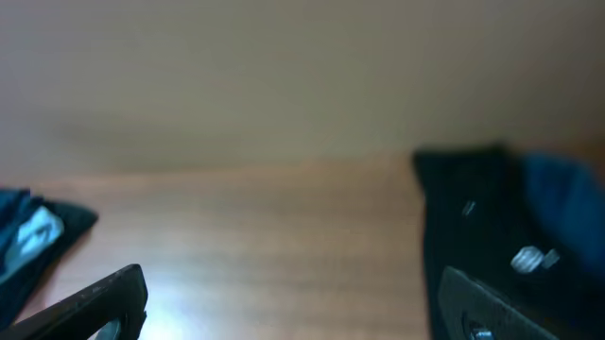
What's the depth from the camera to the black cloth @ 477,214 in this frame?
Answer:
425 millimeters
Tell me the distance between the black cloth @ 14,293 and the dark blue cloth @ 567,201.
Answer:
861 millimeters
